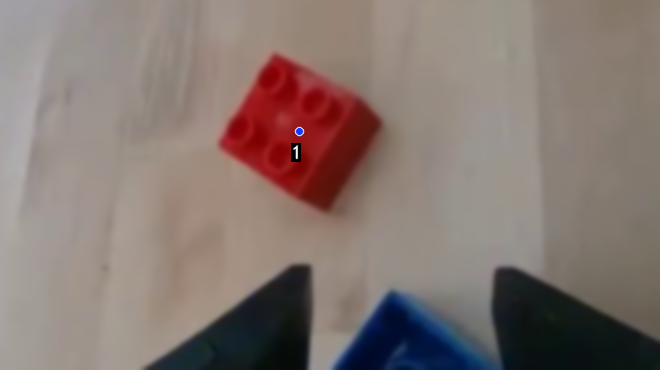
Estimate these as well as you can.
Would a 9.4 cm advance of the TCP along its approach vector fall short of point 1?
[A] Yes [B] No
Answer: B
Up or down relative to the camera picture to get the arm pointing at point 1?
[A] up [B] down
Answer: A
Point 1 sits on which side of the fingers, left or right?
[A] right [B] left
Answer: B
